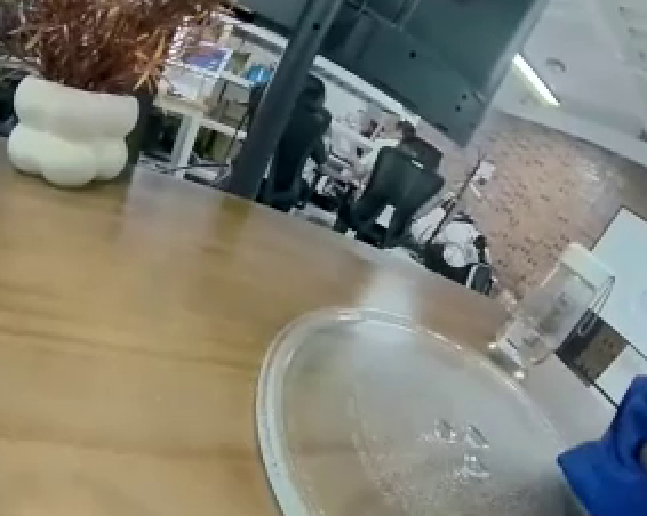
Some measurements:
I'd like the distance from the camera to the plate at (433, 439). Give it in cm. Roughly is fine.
17 centimetres.

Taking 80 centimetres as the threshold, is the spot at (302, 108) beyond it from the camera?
Yes.

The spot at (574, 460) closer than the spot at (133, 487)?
No.

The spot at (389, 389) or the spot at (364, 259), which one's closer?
The spot at (389, 389).

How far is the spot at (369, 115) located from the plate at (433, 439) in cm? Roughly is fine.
376 centimetres.

